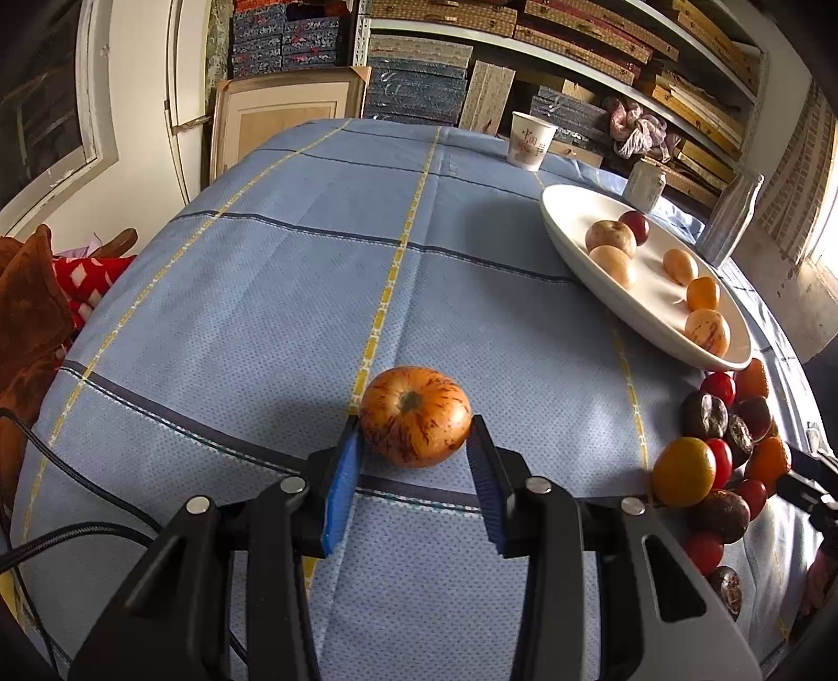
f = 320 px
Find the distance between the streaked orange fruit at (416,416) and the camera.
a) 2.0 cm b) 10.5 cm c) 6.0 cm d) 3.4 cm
b
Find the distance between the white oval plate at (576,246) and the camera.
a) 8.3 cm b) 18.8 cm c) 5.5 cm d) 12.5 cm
b
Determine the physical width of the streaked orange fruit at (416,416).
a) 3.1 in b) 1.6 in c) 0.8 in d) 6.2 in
b
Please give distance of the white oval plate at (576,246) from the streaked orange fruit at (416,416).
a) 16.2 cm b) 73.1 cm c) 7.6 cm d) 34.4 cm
a
